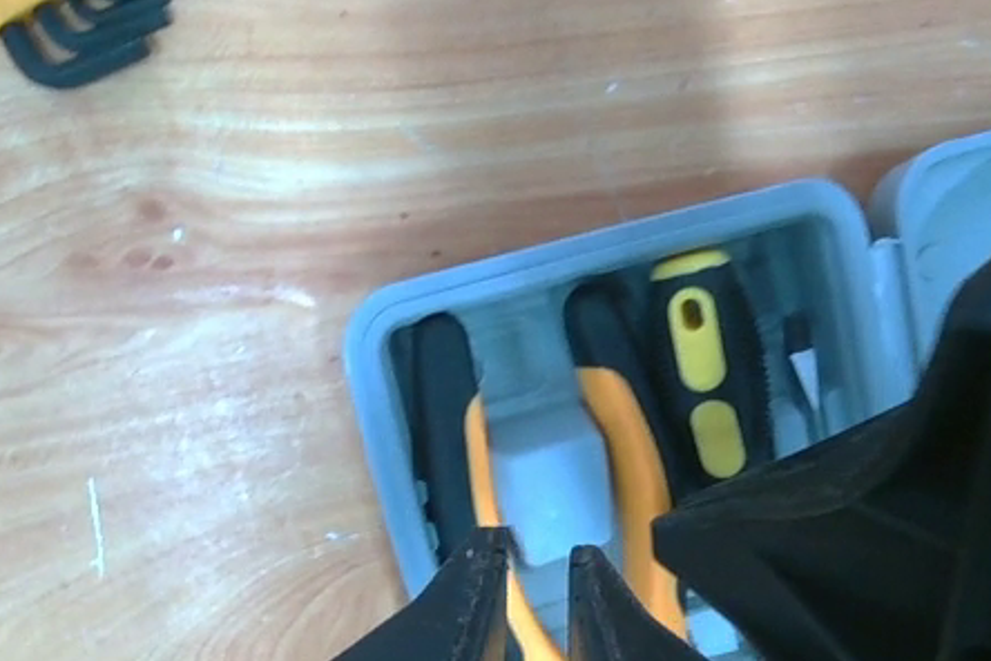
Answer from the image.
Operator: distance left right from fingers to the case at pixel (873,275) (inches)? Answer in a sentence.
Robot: The left-right offset of the case at pixel (873,275) with respect to the end effector is 3.0in to the right.
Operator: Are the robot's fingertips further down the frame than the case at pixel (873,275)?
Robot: Yes.
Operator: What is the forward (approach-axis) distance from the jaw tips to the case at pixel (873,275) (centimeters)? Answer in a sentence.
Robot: The remaining forward travel before the fingers are even with the case at pixel (873,275) is 7.9cm.
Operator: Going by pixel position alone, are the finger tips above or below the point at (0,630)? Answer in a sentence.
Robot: The finger tips appear above the point at (0,630) in the shot.
